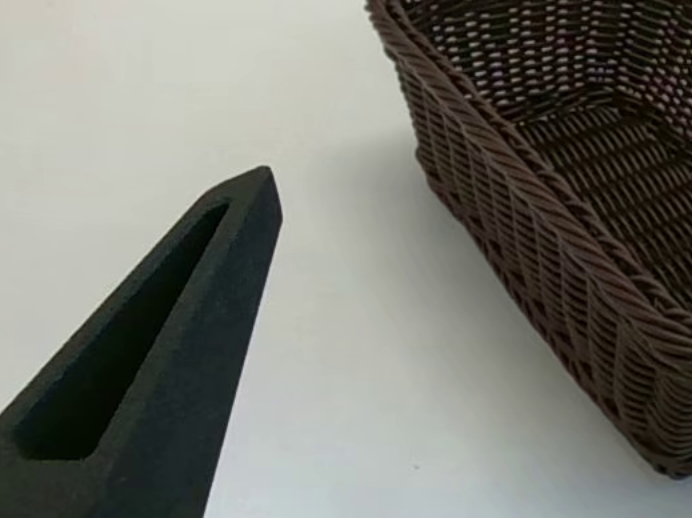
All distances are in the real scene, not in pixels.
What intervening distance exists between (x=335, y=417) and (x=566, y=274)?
0.359 feet

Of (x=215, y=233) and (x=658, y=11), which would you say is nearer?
(x=215, y=233)

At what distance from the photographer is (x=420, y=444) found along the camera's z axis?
33.5cm

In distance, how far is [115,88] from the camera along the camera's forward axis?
54.9 cm

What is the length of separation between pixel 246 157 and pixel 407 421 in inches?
7.88

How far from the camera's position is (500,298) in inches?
15.33

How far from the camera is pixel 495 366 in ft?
1.18

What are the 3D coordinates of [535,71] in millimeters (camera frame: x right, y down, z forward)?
(108, -107, 477)

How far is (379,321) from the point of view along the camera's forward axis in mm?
386

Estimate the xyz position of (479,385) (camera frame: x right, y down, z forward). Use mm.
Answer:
(56, 52, 353)

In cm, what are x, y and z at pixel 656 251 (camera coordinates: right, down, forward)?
(14.8, -0.3, 39.1)

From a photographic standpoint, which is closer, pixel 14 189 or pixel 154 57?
pixel 14 189

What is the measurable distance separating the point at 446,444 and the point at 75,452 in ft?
0.84

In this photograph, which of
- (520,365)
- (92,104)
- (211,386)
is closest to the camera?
(211,386)

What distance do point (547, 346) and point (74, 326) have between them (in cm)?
20.2

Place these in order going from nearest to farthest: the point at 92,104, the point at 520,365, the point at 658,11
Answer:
the point at 520,365 → the point at 658,11 → the point at 92,104

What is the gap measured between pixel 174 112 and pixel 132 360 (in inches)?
17.50

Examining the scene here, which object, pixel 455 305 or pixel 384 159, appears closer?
pixel 455 305

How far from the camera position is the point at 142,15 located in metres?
0.62

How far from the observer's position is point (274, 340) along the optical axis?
0.38 meters

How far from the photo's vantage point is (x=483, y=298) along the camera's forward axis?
39.0 cm

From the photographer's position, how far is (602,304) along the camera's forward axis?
28.6 cm

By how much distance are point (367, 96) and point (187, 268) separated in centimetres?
43.2
